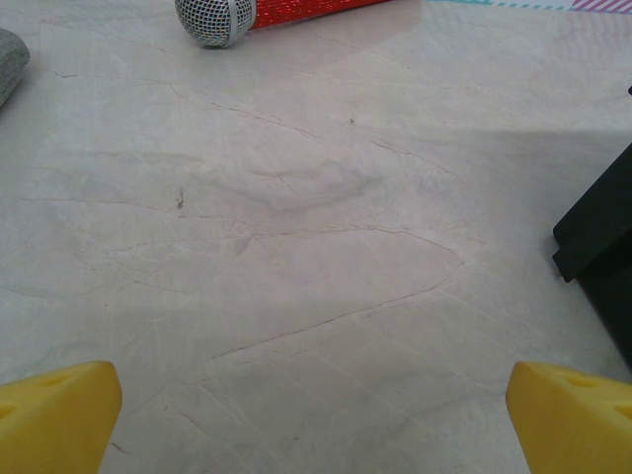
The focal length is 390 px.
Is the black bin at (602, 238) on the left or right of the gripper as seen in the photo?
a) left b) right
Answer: b
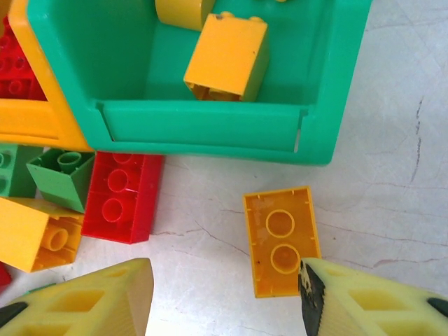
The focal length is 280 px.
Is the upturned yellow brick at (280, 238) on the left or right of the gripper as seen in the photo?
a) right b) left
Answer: a
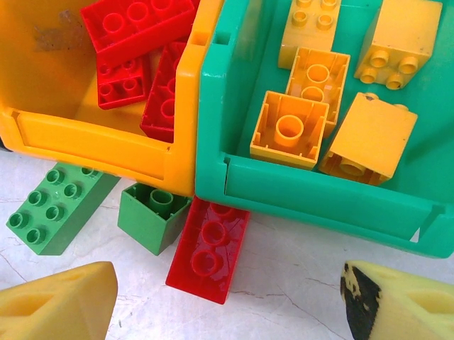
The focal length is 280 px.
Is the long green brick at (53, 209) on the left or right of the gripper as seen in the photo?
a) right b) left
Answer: b
